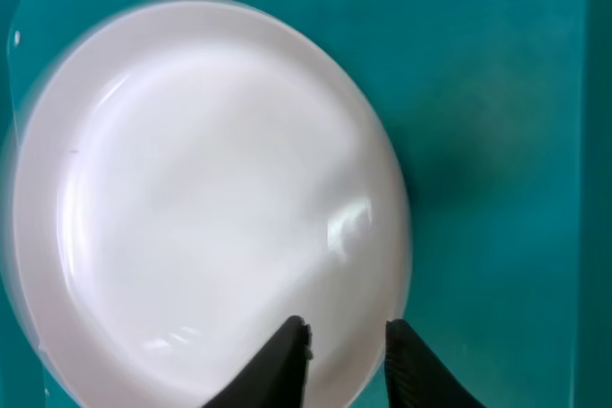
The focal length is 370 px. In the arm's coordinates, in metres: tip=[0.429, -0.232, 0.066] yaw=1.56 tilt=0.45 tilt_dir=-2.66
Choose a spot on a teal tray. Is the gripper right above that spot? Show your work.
Teal tray: pixel (507, 83)
Going straight down, the gripper lands at: (375, 281)
Error right in the picture ≈ 0.048 m
Error up in the picture ≈ 0.079 m
Picture right, in the arm's axes = (cos(yaw), sin(yaw)) = (cos(1.56), sin(1.56)) = (0.011, 1.000)
Picture up, in the arm's axes = (-sin(yaw), cos(yaw)) = (-1.000, 0.011)
Move = error right × picture right + error up × picture up = 0.048 × (0.011, 1.000) + 0.079 × (-1.000, 0.011) = (-0.078, 0.049) m
New position = tip + move = (0.429, -0.232) + (-0.078, 0.049) = (0.351, -0.183) m
Distance to move = √((-0.078)² + 0.049²) = 0.092 m
Lined up (within 0.02 m)? 0.092 ≥ 0.02, so no
